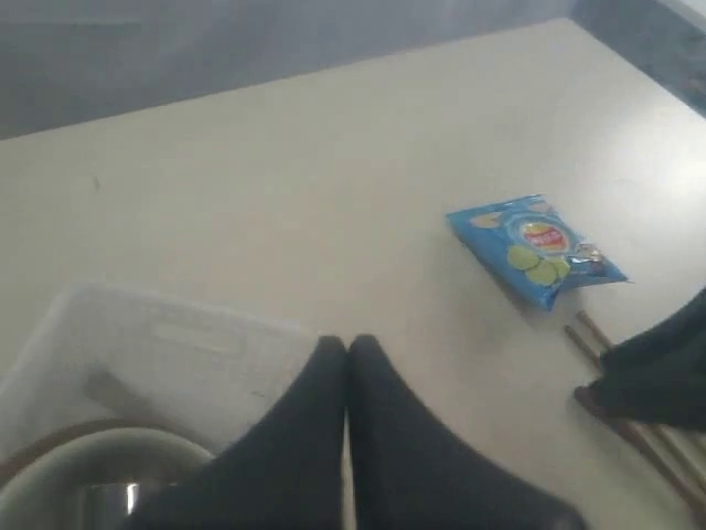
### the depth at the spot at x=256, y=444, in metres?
The depth is 0.073 m.

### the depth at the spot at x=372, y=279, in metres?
The depth is 0.470 m.

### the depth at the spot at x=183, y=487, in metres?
The depth is 0.061 m.

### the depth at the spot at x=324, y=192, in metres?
The depth is 0.522 m.

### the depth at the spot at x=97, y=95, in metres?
The depth is 0.796 m.

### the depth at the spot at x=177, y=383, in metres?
The depth is 0.374 m.

